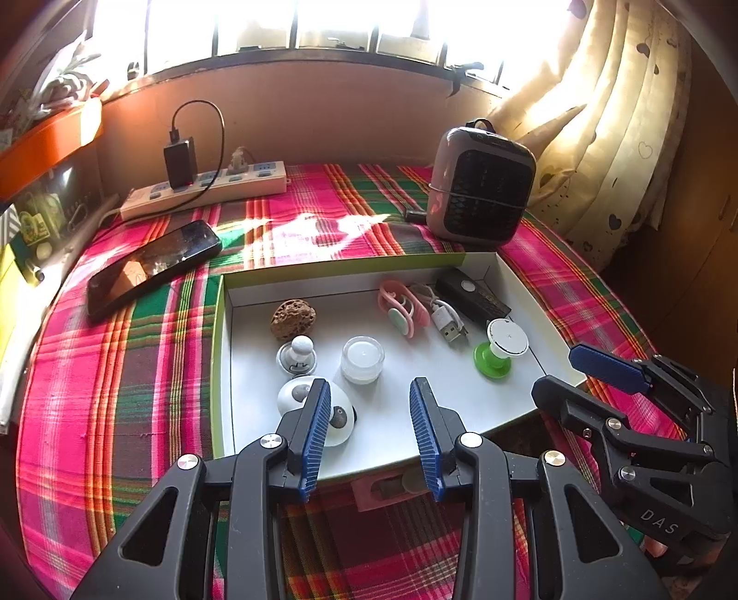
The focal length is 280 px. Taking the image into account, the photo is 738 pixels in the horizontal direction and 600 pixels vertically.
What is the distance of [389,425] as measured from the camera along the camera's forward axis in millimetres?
163

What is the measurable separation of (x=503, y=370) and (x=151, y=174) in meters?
0.62

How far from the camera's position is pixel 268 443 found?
7.6 cm

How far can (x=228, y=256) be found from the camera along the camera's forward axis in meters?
0.25

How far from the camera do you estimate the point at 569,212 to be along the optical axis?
570 mm

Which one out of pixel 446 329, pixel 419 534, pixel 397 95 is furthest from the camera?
pixel 397 95

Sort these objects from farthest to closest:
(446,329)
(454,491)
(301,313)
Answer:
(446,329), (301,313), (454,491)

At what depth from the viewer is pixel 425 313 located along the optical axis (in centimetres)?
20.8

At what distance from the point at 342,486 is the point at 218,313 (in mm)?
128

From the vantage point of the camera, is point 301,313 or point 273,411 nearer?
point 273,411

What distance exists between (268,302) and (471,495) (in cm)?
19.5

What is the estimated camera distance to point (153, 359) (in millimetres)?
166

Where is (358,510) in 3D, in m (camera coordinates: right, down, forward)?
(-0.006, 0.101, 0.121)

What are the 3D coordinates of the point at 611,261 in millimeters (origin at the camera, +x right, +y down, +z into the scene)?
(819, -177, 689)

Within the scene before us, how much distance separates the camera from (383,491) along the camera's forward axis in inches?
4.73

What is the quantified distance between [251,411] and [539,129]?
2.029ft

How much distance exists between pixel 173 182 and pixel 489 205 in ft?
1.33

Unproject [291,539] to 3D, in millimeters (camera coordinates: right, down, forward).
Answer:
(-41, 119, 111)

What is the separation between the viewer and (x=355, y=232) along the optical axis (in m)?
0.30

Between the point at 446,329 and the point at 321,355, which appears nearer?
the point at 321,355

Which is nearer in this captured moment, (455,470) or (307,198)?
(455,470)

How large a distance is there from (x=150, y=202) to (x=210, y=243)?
16.6cm

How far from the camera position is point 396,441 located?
156 millimetres
